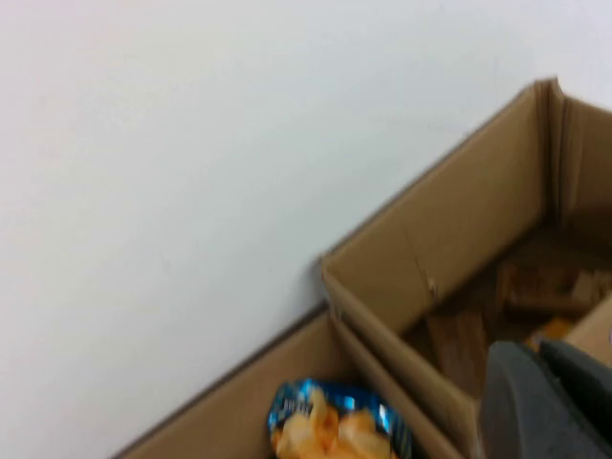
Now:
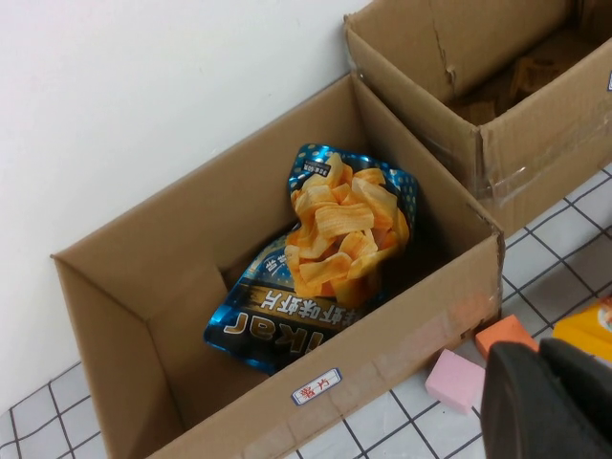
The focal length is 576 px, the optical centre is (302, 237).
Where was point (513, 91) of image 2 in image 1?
[499, 302]
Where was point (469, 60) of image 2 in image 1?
[450, 272]
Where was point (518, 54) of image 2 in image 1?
[499, 257]
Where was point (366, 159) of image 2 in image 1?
[352, 399]
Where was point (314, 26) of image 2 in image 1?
[288, 269]
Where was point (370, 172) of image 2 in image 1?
[358, 415]
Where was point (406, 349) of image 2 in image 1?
out of view
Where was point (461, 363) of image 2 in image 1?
out of view
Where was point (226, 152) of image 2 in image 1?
[196, 405]
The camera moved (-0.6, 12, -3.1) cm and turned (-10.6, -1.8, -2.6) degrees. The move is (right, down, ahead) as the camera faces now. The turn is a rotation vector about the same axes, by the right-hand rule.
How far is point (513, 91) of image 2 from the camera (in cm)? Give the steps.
In image 1: (499, 302)
Lens distortion: small
Corrected for the turn = (499, 302) rotated by (10.6, 1.8, 2.6) degrees = (518, 205)
Shift in y = 205 - 91 = 114 px
Pixels from centre = 205 - 237 = -32 px
Depth = (focal length * move down - pixels from centre * move ahead) / shift = (576 * 12 - (-32) * (-3.1)) / 114 = (6912 - 99.2) / 114 = 6812.8 / 114 = 59.8 cm
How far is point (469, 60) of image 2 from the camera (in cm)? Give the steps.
In image 1: (450, 272)
Lens distortion: small
Corrected for the turn = (450, 272) rotated by (10.6, 1.8, 2.6) degrees = (471, 172)
Shift in y = 172 - 60 = 112 px
Pixels from centre = 172 - 237 = -65 px
Depth = (focal length * move down - pixels from centre * move ahead) / shift = (576 * 12 - (-65) * (-3.1)) / 112 = (6912 - 201.5) / 112 = 6710.5 / 112 = 59.9 cm
